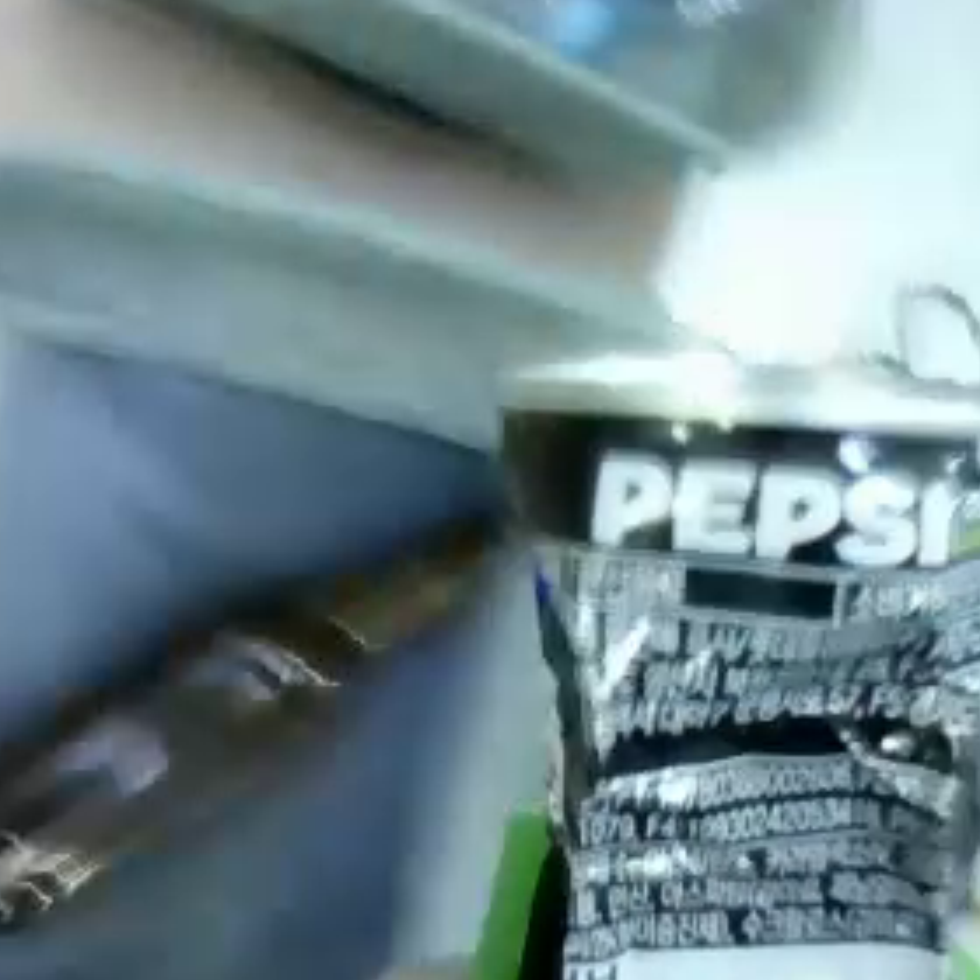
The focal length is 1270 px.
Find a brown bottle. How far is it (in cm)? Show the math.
Pixel: (152, 750)
Edge pixels: (185, 634), (265, 761)
Size in pixels = √((265 − 185)² + (761 − 634)²) = 150 px
Real size ≈ 4.1 cm
Distance = focal length × real size ÷ size in pixels = 1270 × 4.1 ÷ 150 = 34.7 cm
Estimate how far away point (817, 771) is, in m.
0.107
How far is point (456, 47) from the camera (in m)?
0.299
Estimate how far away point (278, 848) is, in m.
0.383
